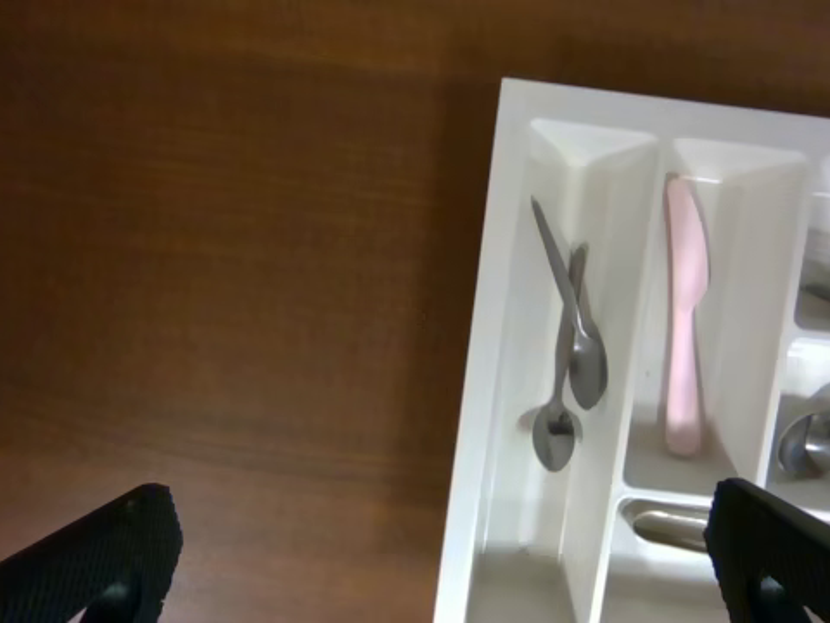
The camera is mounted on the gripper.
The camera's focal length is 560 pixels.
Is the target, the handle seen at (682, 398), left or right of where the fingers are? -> right
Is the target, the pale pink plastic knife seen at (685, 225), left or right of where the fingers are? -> right
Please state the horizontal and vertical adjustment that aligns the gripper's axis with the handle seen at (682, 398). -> right by 15.0 cm, then down by 13.4 cm
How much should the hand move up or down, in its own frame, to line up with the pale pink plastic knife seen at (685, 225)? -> down by 3.3 cm
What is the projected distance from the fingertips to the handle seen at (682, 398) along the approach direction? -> 22.7 cm
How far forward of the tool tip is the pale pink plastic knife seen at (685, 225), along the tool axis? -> 26.8 cm
